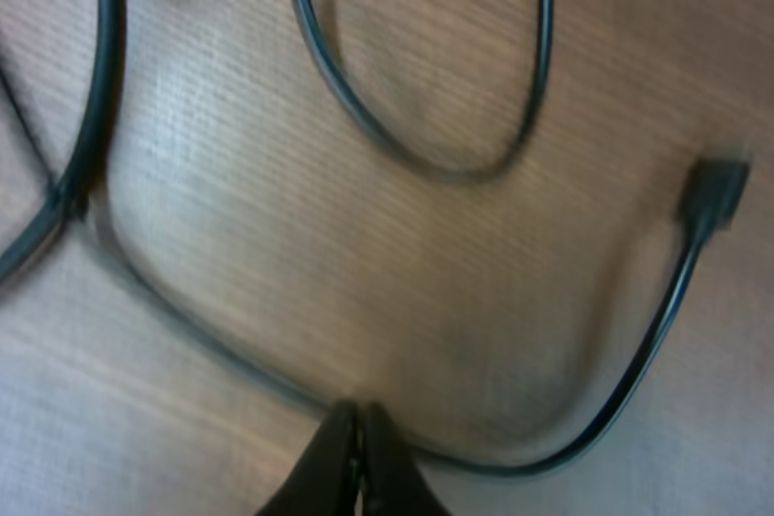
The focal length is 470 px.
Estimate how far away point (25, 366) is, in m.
0.104
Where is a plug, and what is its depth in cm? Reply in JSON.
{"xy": [718, 174], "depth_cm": 11.2}
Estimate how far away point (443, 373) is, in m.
0.112
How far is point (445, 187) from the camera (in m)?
0.109
